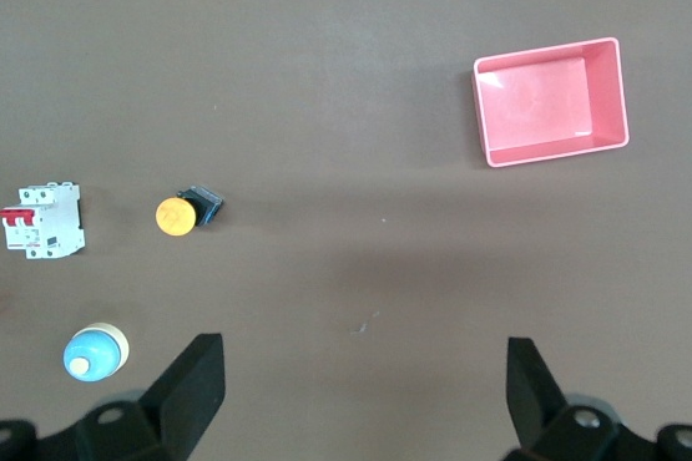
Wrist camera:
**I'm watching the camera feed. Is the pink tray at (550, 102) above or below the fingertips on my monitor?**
Above.

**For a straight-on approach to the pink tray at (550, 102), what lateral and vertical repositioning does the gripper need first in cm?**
Right by 18.1 cm and up by 9.5 cm.

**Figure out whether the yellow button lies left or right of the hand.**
Left.

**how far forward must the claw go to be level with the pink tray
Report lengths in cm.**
Approximately 38.9 cm.

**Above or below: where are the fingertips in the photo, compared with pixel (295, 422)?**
Above.

